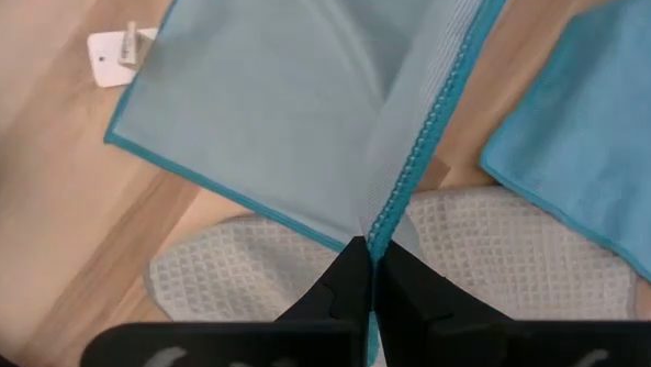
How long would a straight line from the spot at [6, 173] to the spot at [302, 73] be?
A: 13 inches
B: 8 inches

B

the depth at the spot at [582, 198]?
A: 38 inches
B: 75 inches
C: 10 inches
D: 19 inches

C

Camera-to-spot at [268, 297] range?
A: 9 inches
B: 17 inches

A

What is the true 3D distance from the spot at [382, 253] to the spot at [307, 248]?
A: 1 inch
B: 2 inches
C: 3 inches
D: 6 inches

D

